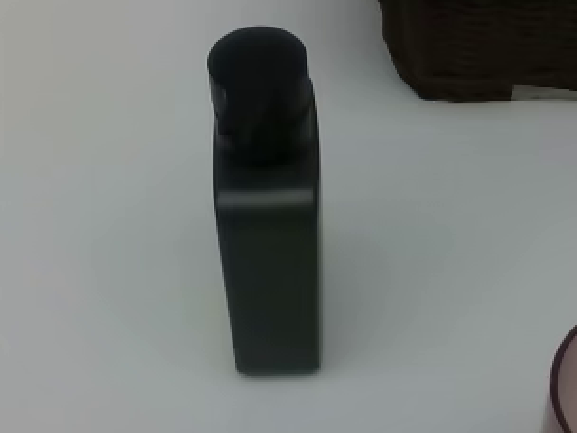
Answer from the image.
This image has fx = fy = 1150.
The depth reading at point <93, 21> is 22.9 in.
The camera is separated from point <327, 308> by 18.0 in.
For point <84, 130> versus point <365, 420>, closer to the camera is point <365, 420>.
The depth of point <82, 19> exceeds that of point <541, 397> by 6.2 in.
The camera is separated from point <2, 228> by 19.3 in.
